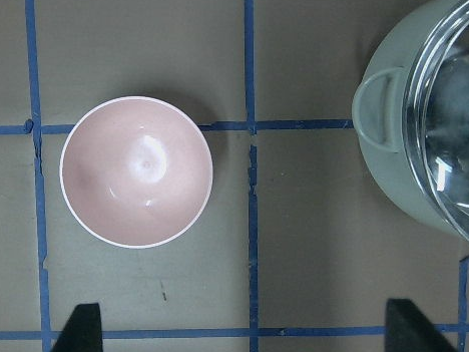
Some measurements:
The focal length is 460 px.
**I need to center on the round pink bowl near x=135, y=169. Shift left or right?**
Left.

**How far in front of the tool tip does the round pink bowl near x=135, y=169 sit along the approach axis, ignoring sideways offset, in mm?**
356 millimeters.

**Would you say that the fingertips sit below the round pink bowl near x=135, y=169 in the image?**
Yes.

